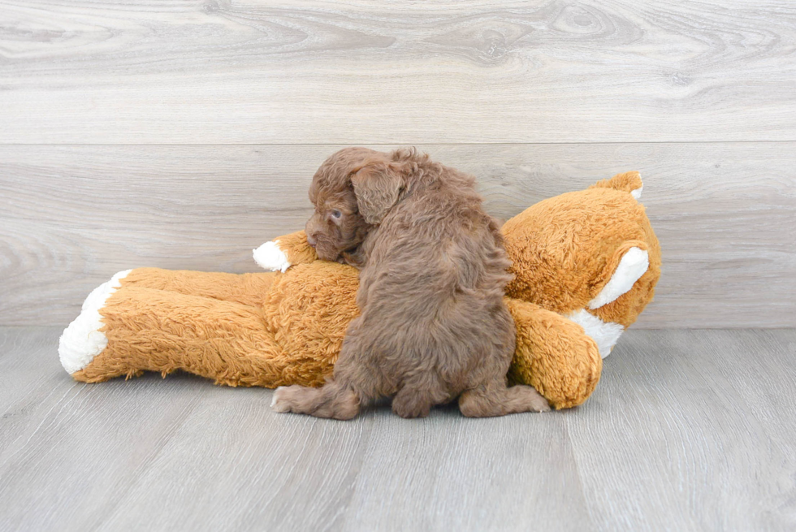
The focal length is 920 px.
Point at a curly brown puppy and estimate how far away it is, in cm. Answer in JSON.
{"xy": [413, 289], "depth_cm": 83.5}
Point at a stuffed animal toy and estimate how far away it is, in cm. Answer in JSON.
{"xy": [318, 306], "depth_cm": 89.5}
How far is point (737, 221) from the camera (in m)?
1.043
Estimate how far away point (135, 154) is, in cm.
104.1
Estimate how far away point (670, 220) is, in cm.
104.0
